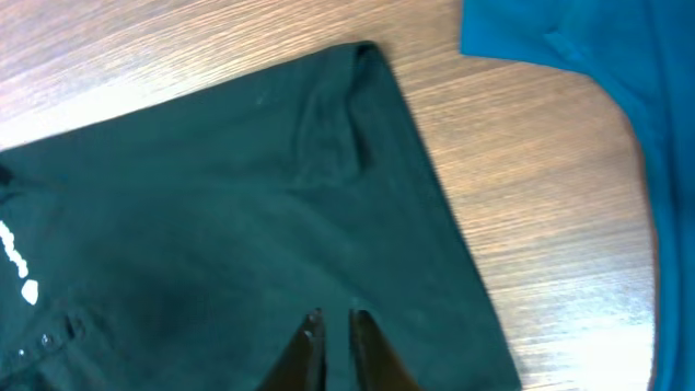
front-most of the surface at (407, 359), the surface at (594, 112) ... the surface at (594, 112)
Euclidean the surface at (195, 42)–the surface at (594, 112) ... 331 mm
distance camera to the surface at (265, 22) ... 299 mm
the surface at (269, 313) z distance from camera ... 330 mm
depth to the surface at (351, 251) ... 308 mm
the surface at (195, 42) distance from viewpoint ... 312 mm
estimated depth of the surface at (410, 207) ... 295 mm
